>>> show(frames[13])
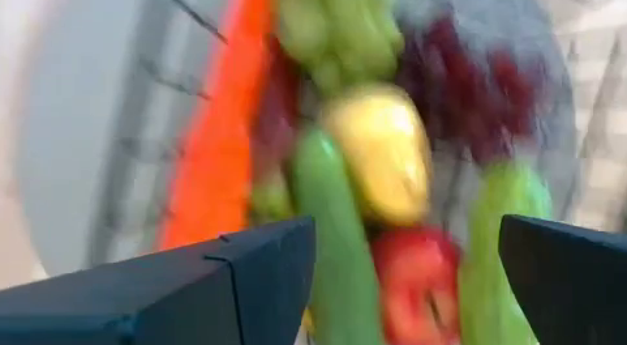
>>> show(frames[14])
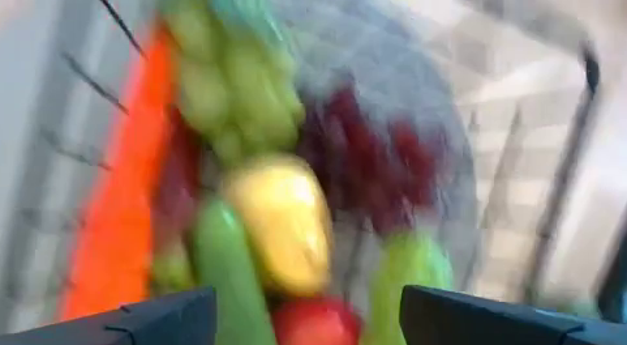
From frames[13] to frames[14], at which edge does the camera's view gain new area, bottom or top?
top

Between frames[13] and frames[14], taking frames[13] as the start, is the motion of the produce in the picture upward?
no

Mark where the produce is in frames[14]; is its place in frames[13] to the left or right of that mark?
right

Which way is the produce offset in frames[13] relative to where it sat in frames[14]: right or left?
right

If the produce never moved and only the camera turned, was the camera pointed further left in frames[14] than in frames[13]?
no

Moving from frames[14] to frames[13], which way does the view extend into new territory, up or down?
down

